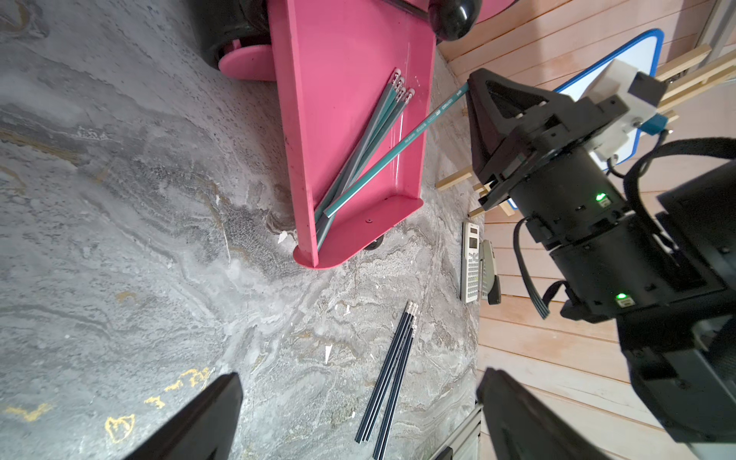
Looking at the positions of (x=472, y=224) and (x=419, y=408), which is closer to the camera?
(x=419, y=408)

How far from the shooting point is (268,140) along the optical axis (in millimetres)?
227

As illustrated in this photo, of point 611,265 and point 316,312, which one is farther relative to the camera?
point 316,312

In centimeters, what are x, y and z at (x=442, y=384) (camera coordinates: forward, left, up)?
(50.4, -15.9, -27.4)

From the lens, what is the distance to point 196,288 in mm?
186

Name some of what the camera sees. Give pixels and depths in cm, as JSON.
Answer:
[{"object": "green pencil", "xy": [383, 163], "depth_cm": 20.7}, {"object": "pulled-out pink drawer", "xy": [338, 79], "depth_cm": 20.0}]

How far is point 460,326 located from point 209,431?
1.929ft

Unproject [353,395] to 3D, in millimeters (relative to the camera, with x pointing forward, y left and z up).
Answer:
(312, 9, -182)

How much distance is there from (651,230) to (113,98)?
0.333 m

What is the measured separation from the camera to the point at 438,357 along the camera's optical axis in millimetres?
492

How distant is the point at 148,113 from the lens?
16.5cm

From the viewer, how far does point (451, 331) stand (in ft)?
1.756

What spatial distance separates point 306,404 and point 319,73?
280 mm

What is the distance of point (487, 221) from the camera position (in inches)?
28.89

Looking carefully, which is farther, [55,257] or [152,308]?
[152,308]

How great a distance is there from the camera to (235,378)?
0.087 metres

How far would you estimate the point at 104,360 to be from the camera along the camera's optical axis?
0.495 ft

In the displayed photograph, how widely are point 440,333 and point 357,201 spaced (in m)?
0.348
